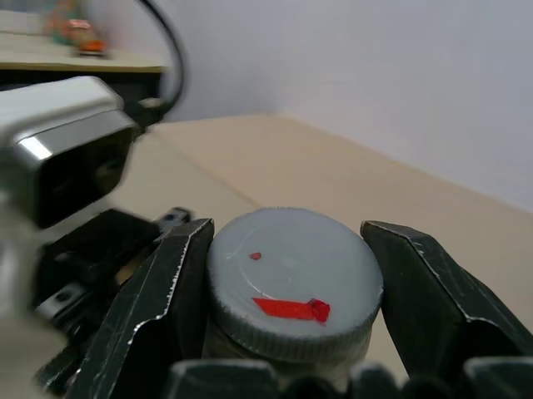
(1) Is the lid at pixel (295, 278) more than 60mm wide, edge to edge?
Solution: No.
